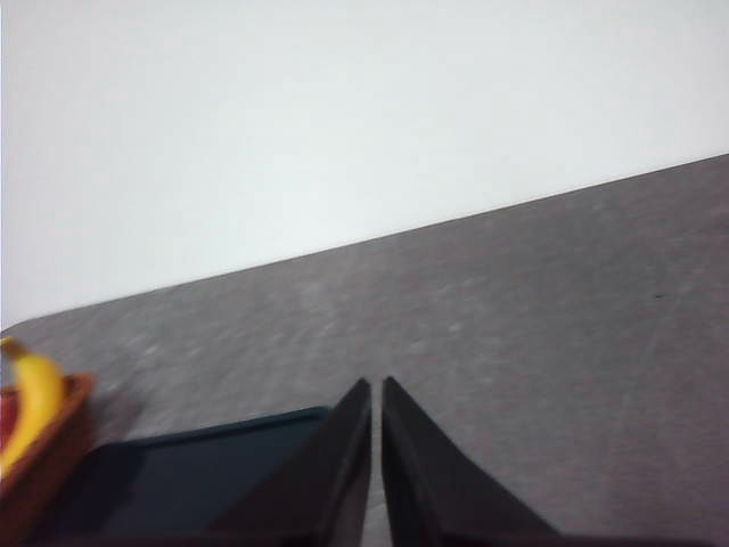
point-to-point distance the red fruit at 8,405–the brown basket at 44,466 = 8.9 centimeters.
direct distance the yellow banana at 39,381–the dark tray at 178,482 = 17.9 centimeters.
